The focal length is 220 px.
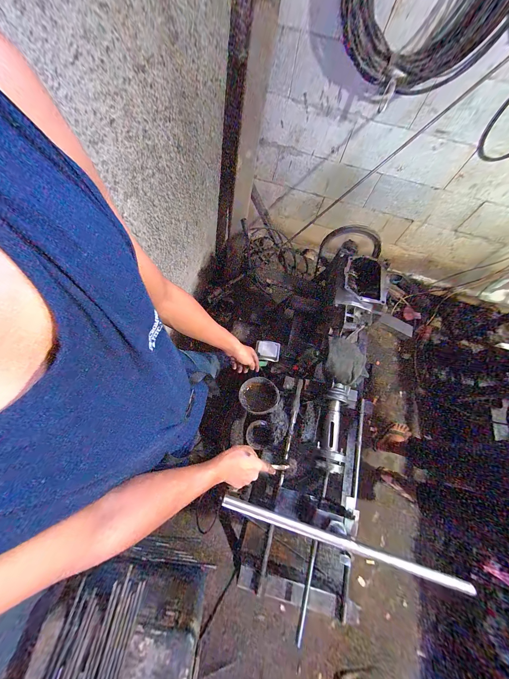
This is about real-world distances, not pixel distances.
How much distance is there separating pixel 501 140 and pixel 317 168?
30.24 inches

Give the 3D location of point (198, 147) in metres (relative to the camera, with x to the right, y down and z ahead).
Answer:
(-0.246, -0.836, 0.974)

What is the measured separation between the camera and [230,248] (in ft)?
5.09

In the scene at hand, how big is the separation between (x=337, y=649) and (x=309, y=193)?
2320mm

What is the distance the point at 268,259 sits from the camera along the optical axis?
1750 mm

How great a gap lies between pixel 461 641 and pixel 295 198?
2316 mm

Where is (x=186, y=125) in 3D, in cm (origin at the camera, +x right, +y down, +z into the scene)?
(-25.5, -80.4, 84.2)

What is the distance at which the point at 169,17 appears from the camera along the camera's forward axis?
0.64m

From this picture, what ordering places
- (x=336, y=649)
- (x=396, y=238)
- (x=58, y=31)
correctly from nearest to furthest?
(x=58, y=31) → (x=336, y=649) → (x=396, y=238)

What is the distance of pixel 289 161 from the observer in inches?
50.82

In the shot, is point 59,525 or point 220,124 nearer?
point 59,525

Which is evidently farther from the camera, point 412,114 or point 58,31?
point 412,114

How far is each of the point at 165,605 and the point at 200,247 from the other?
158.7cm

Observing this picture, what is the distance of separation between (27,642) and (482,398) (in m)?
2.13

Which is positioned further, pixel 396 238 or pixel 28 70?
pixel 396 238

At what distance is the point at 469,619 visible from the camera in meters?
0.96

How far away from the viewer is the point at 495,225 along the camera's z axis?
1240 millimetres

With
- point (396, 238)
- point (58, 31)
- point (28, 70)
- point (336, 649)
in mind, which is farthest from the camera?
point (396, 238)

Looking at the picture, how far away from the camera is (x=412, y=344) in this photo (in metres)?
1.57

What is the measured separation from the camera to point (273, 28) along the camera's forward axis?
88.6cm

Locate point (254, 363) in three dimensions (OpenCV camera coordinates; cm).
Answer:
(0.0, 7.2, 66.9)

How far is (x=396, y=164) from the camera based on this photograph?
3.654 feet

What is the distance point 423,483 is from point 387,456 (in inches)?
7.24
